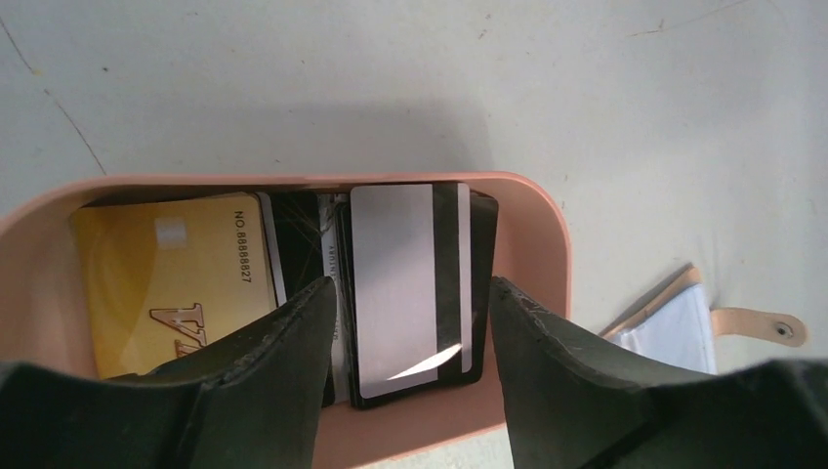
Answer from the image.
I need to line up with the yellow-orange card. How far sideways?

Approximately 7.7 cm left.

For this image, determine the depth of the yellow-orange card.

It's 13.6 cm away.

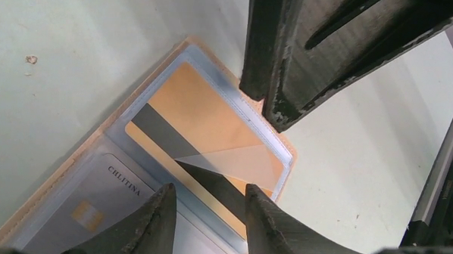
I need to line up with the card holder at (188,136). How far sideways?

Approximately 1.1 cm left.

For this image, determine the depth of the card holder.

It's 16.5 cm away.

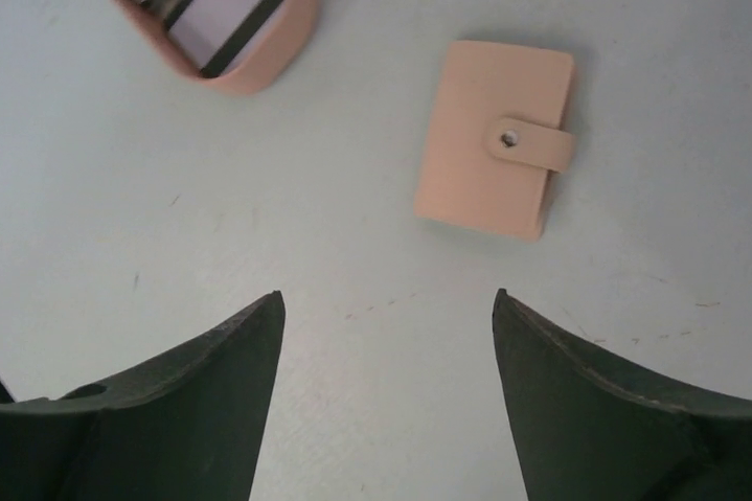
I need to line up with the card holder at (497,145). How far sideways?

Approximately 6.0 cm right.

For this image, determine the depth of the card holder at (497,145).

It's 24.7 cm away.

